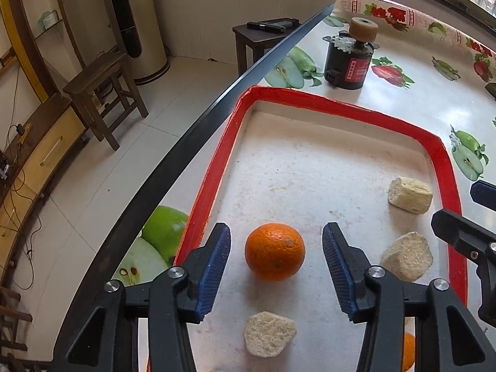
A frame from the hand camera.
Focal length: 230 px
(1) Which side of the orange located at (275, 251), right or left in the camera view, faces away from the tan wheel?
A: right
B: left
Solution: B
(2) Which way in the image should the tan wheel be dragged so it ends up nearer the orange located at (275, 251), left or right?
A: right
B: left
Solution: B
